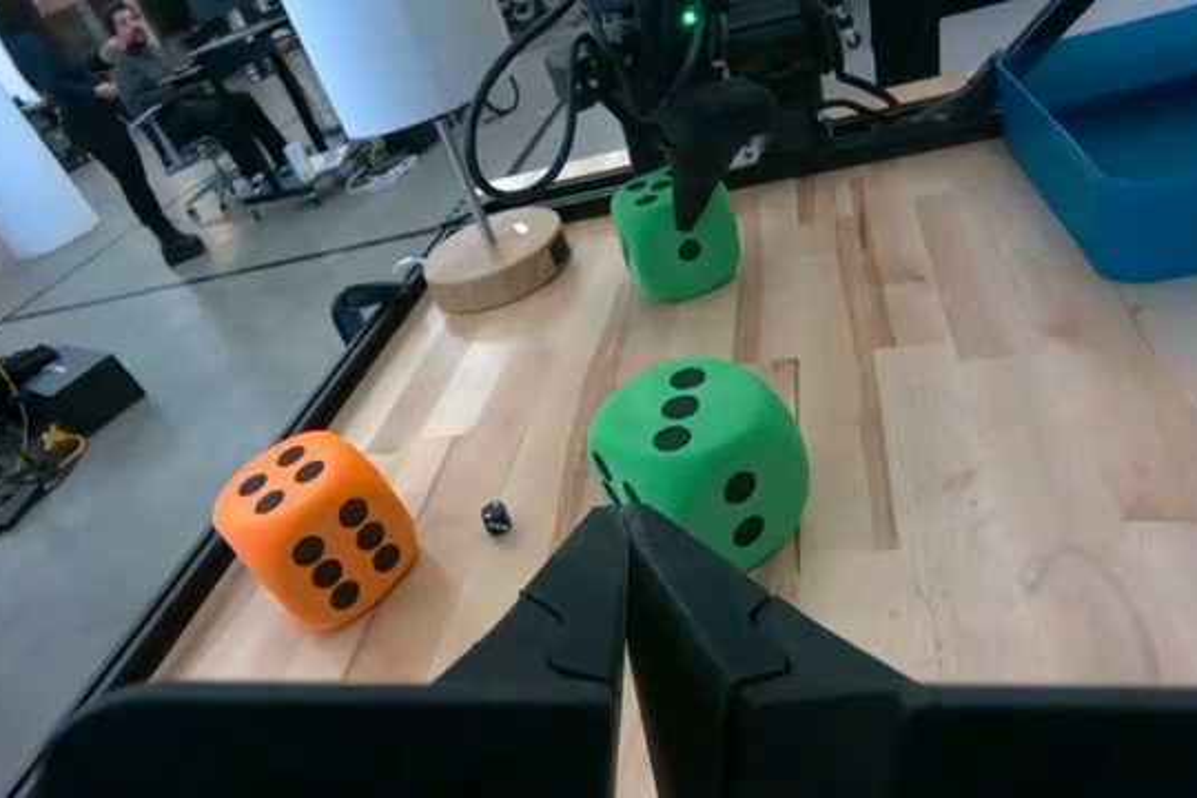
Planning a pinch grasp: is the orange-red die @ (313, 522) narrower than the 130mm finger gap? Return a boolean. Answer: True
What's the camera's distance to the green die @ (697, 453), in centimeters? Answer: 30cm.
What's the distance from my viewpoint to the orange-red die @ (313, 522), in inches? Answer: 14in.
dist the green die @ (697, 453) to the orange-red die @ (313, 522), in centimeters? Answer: 20cm.
